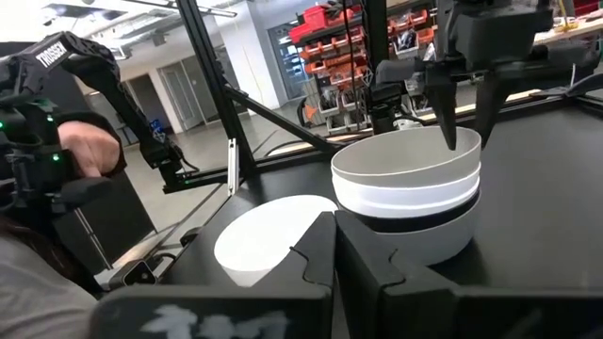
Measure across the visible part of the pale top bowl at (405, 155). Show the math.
Actual size ≈ 15.6 cm
Edges: (332, 164), (479, 152)
Size in pixels = √((479 - 332)² + (164 - 152)²) = 147 px
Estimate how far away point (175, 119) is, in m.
5.039
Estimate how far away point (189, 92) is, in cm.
497.4
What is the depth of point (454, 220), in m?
0.304
